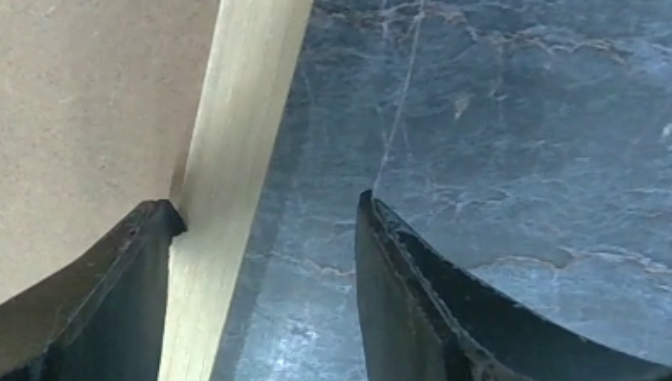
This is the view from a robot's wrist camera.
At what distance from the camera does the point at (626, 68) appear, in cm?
about 14.3 centimetres
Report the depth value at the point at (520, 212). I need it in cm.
about 16.1 centimetres
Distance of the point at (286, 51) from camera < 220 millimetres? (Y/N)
Y
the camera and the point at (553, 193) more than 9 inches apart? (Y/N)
N
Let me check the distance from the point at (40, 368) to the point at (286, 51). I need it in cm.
about 8.3 centimetres
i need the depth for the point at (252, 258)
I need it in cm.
about 17.2 centimetres
